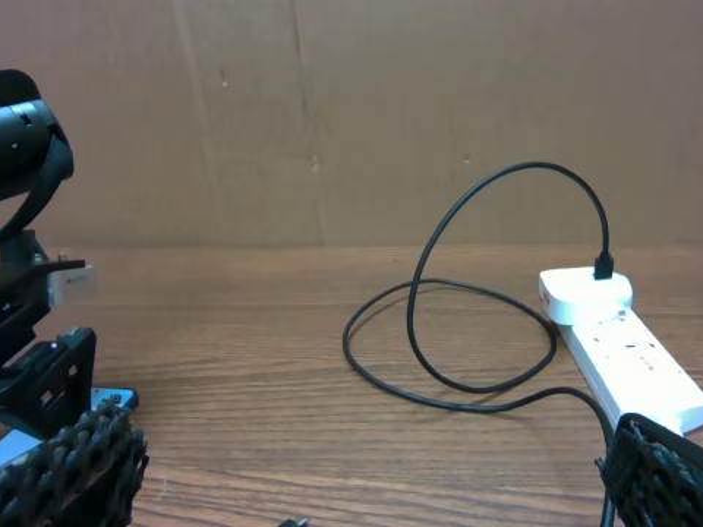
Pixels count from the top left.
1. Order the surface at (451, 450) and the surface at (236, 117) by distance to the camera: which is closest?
surface at (451, 450)
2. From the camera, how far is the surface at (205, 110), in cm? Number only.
61.0
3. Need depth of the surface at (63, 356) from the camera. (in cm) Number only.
28.5
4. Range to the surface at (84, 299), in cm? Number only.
57.9
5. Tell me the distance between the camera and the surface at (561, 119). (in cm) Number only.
52.6
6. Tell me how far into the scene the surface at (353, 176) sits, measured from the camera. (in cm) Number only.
60.7
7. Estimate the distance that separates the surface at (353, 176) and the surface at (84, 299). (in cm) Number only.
35.3
